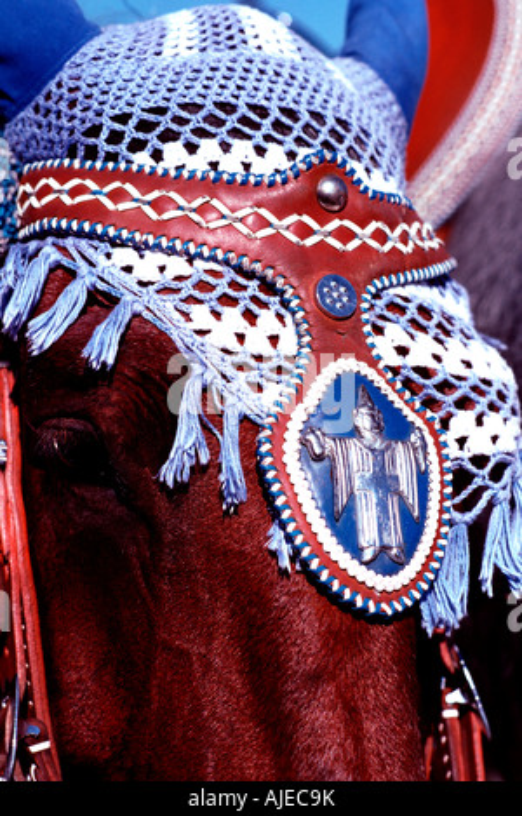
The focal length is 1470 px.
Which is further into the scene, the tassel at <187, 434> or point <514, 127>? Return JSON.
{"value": "point <514, 127>"}
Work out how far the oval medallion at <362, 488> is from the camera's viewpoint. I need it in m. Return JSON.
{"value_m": 1.08}
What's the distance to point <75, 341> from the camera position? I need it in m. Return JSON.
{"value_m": 1.13}
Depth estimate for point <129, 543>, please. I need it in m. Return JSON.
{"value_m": 1.12}
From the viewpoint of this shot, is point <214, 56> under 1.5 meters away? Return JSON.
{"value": true}
